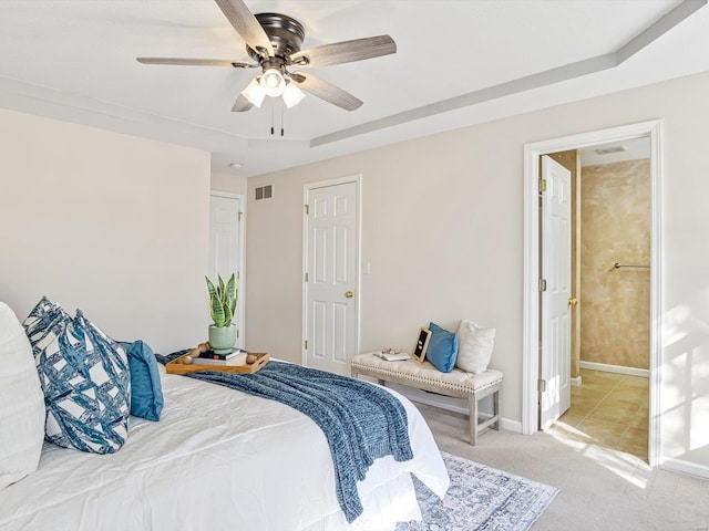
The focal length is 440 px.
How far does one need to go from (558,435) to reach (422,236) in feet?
6.05

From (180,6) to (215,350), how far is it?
1754mm

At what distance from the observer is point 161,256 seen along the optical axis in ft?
12.9

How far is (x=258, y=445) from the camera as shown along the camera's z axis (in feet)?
4.76

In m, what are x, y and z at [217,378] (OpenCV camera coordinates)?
(-0.67, 0.55, 2.14)

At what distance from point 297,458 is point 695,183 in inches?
105

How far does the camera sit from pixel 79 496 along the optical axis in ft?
3.68

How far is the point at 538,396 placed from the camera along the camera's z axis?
328 cm

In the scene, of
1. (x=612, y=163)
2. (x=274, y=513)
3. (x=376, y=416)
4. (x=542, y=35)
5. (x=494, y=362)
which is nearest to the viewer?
(x=274, y=513)

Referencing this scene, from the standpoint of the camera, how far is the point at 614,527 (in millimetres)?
2066

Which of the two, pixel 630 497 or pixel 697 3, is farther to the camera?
pixel 630 497

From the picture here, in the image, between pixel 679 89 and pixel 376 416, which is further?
pixel 679 89

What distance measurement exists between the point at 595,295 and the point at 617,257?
0.53 m

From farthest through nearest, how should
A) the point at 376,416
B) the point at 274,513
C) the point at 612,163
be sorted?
the point at 612,163 > the point at 376,416 > the point at 274,513

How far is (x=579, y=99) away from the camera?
2.95 metres

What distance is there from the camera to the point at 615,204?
5.29 metres

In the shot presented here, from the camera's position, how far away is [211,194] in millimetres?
5203

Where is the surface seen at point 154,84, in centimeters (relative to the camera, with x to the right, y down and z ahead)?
(-135, -122, 297)

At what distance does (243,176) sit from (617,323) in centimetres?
488

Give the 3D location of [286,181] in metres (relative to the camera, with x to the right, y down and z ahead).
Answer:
(-0.78, -0.96, 5.07)

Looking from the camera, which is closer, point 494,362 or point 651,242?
point 651,242

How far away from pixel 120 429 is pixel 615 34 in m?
2.85

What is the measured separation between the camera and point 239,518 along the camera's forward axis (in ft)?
4.29
